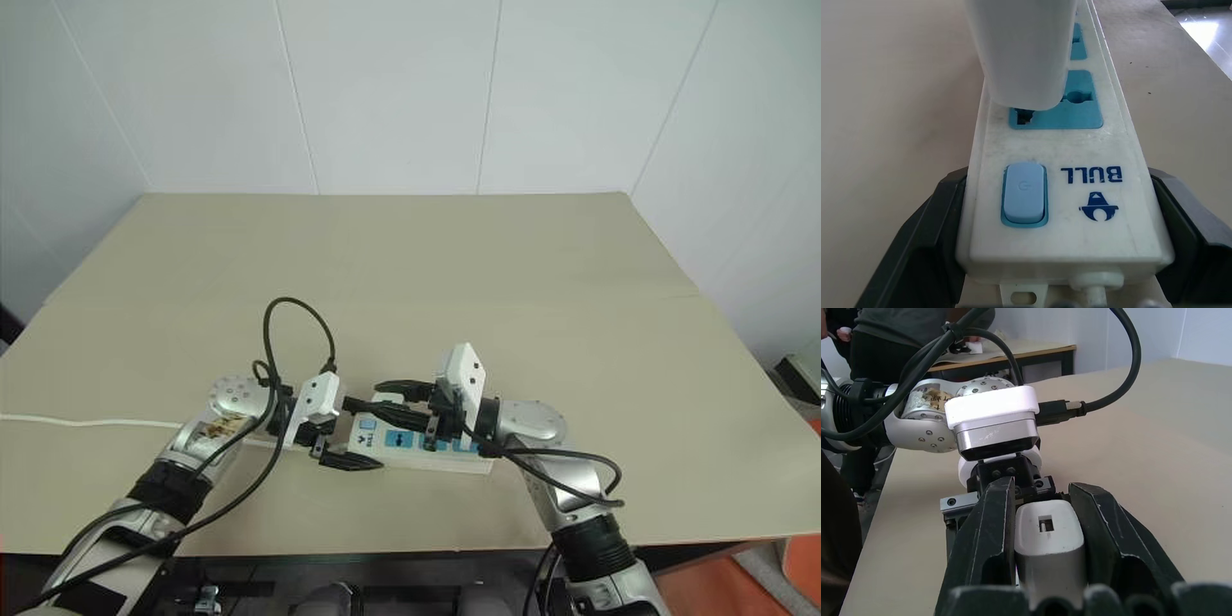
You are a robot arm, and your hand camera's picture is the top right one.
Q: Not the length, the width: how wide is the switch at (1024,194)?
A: 1.1 cm
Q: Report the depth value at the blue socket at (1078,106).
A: 9.4 cm
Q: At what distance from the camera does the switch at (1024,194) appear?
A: 7.1 cm
